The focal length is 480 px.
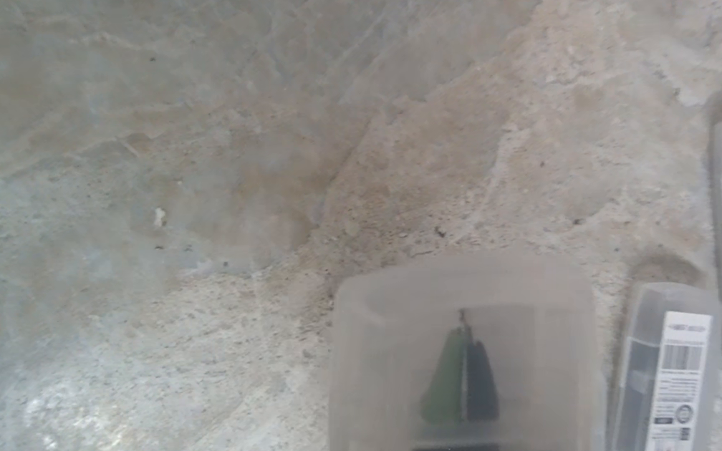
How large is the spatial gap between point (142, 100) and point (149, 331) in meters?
0.06

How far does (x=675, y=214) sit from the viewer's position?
0.606 feet

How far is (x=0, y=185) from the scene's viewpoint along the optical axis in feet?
0.50

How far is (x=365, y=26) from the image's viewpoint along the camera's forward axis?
0.16 metres

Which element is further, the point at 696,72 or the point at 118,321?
the point at 696,72

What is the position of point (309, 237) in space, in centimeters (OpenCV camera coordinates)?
(-1.5, 0.4, 16.4)

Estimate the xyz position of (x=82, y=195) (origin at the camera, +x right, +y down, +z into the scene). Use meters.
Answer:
(-0.076, -0.008, 0.155)

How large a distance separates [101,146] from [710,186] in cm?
22.7

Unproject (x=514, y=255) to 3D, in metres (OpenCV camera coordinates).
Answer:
(0.058, 0.011, 0.174)

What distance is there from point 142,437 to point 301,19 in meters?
0.13

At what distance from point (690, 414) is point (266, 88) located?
20.0 cm

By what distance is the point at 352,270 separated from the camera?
16.7 cm

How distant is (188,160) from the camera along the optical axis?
15.7 cm

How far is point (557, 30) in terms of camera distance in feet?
0.56

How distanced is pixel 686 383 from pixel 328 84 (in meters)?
0.17

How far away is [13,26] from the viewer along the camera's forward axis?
0.15 m

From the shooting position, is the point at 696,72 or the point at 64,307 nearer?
the point at 64,307

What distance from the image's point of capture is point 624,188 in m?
0.18

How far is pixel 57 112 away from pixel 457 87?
0.12 meters

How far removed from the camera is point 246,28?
156 mm

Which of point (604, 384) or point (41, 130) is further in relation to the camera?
point (604, 384)
